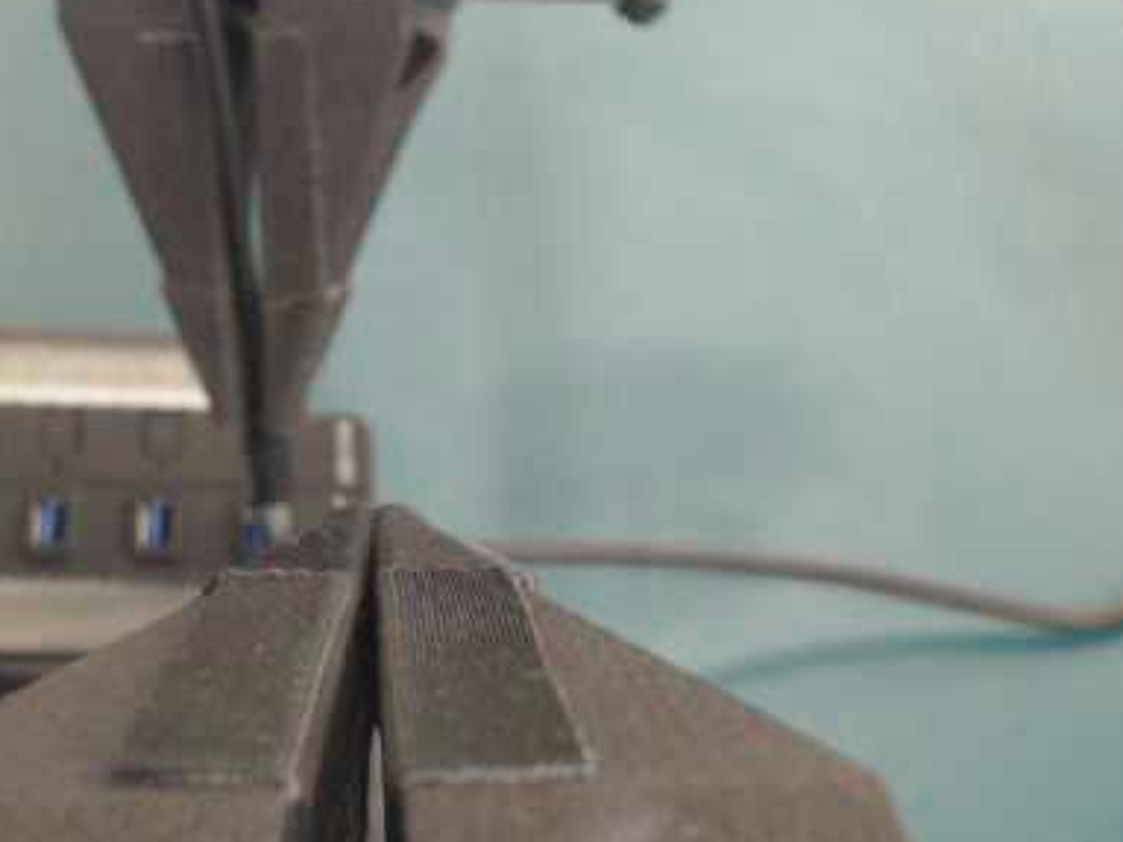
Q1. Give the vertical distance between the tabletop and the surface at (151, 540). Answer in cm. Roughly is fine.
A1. 6 cm

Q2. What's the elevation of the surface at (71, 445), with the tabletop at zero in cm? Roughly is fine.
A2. 5 cm

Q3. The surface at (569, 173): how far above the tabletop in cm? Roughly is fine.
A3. 0 cm

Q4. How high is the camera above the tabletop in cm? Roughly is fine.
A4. 35 cm

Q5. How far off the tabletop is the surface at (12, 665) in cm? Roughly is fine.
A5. 5 cm

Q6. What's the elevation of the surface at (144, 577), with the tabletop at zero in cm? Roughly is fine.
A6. 5 cm

